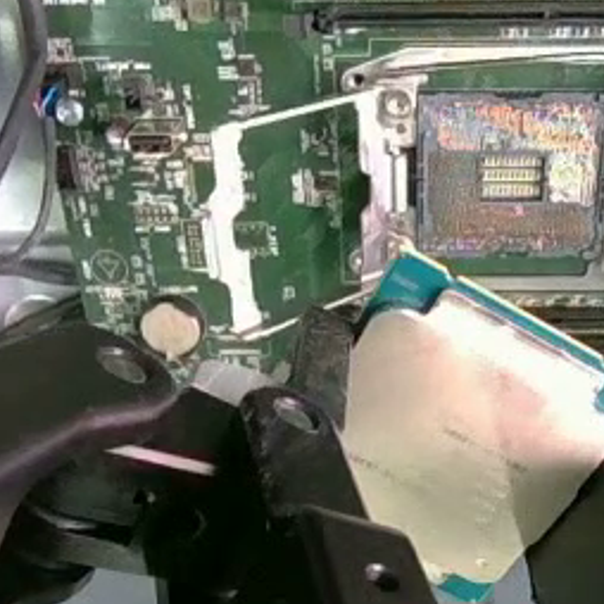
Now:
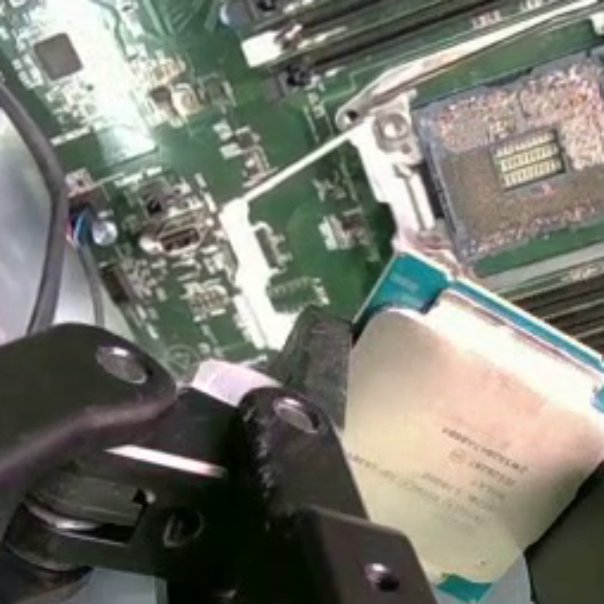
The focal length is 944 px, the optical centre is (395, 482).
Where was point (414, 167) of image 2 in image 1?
[404, 150]
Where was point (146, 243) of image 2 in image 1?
[112, 137]
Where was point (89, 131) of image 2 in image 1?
[86, 3]
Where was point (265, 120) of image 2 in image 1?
[272, 54]
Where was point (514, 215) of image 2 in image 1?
[482, 225]
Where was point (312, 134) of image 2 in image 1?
[315, 84]
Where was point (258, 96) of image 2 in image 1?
[274, 28]
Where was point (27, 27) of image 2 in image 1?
out of view
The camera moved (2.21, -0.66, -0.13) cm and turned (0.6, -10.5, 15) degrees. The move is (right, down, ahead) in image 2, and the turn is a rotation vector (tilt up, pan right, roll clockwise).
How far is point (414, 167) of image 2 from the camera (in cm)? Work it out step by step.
Match in image 1: (404, 150)
Lens distortion: small
Corrected for the turn = (404, 150) rotated by (-0.6, 10.5, -15) degrees = (490, 144)
Shift in x = 490 − 414 = 76 px
Pixels from centre = 490 − 395 = 95 px
Depth = (focal length × move right − pixels from centre × move ahead) / shift = (944 × 2.21 − 95 × (-0.13)) / 76 = (2086.24 − (-12.35)) / 76 = 2098.59 / 76 = 27.6 cm
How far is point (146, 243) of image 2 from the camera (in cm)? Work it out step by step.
Match in image 1: (112, 137)
Lens distortion: small
Corrected for the turn = (112, 137) rotated by (-0.6, 10.5, -15) degrees = (218, 222)
Shift in x = 218 − 146 = 72 px
Pixels from centre = 218 − 395 = -177 px
Depth = (focal length × move right − pixels from centre × move ahead) / shift = (944 × 2.21 − (-177) × (-0.13)) / 72 = (2086.24 − 23.01) / 72 = 2063.23 / 72 = 28.7 cm
